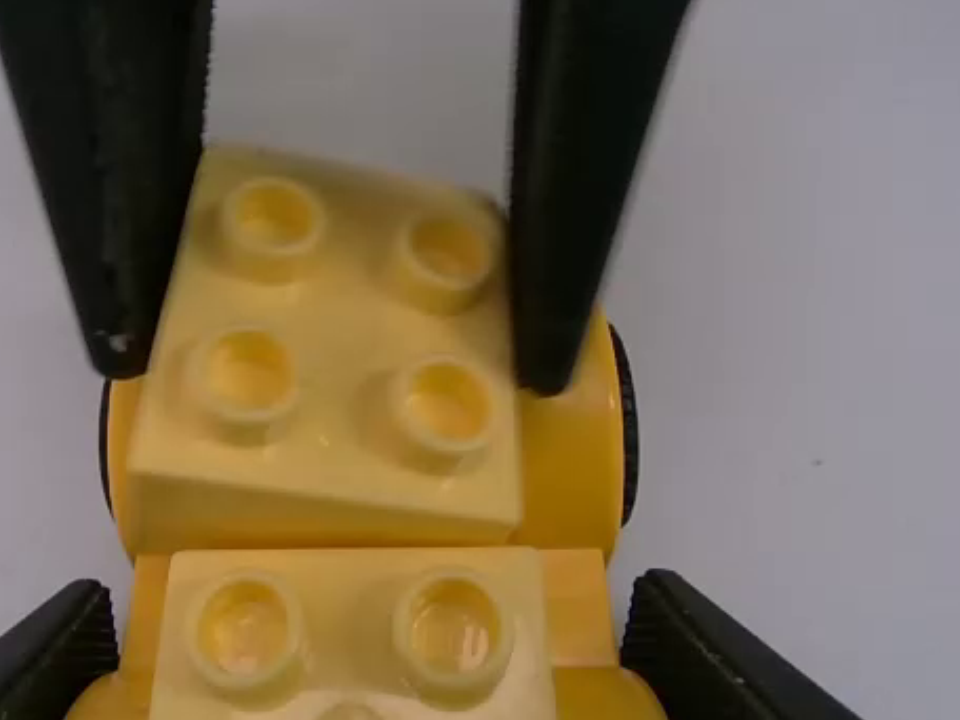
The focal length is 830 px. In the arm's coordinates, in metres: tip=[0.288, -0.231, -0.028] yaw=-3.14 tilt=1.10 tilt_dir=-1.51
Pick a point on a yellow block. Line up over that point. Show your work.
Yellow block: pixel (327, 398)
Going straight down, the gripper lands at: (375, 622)
Gap right in the picture ≈ 0.000 m
Gap up in the picture ≈ 0.009 m
Picture right, in the arm's axes = (cos(yaw), sin(yaw)) = (cos(-3.14), sin(-3.14)) = (-1.000, -0.002)
Picture up, in the arm's axes = (-sin(yaw), cos(yaw)) = (0.002, -1.000)
Move = gap right * picture right + gap up * picture up = 0.000 * (-1.000, -0.002) + 0.009 * (0.002, -1.000) = (0.000, -0.009) m
Target = tip + move = (0.288, -0.231) + (0.000, -0.009) = (0.288, -0.240) m
Length of the move = sqrt(0.000^2 + (-0.009)^2) = 0.009 m
Lined up before moving (within 0.02 m)? 0.009 < 0.02, so yes
